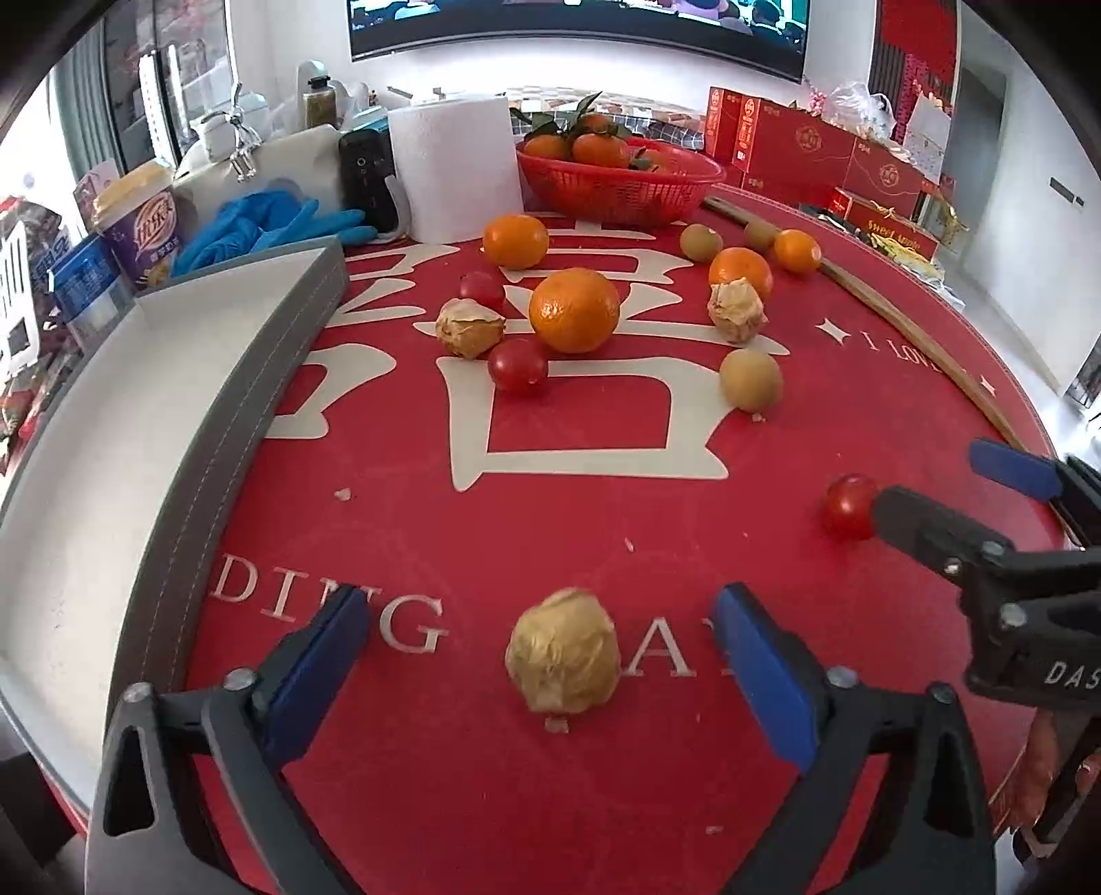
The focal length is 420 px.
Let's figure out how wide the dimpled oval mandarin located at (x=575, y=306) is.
The dimpled oval mandarin located at (x=575, y=306): about 3.6 cm.
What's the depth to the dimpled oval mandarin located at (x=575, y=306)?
The depth is 15.4 cm.
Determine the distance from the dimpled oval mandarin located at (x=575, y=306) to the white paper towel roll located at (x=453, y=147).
It's about 15.2 cm.
